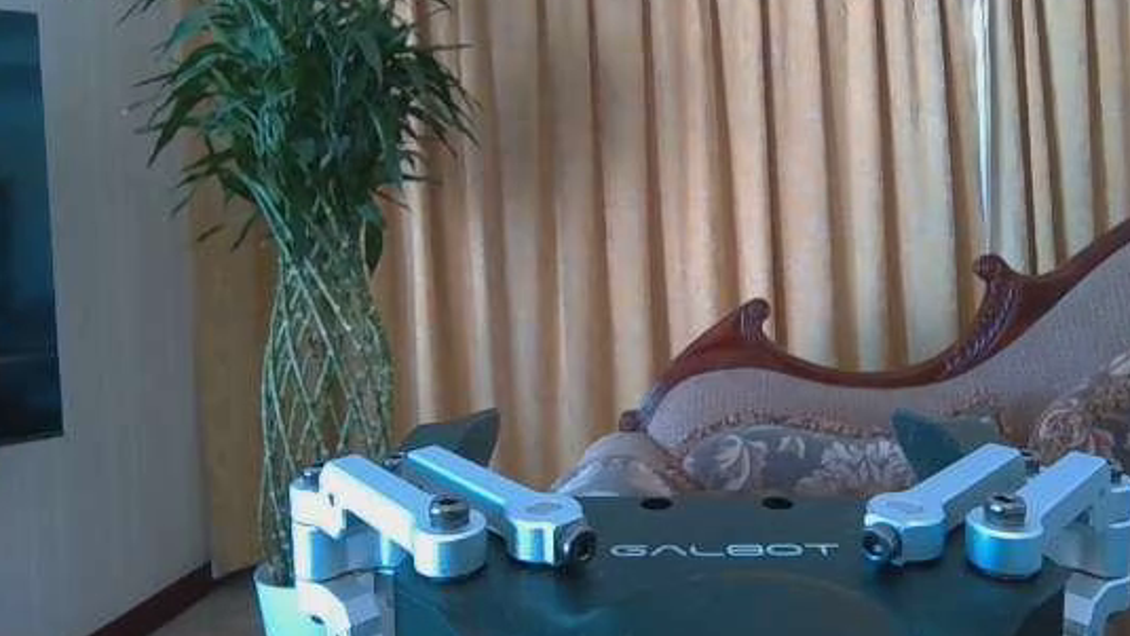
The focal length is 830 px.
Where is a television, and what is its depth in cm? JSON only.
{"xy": [15, 296], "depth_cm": 178.3}
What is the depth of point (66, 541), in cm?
214.5
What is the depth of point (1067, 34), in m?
2.467
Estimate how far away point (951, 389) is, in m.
1.892
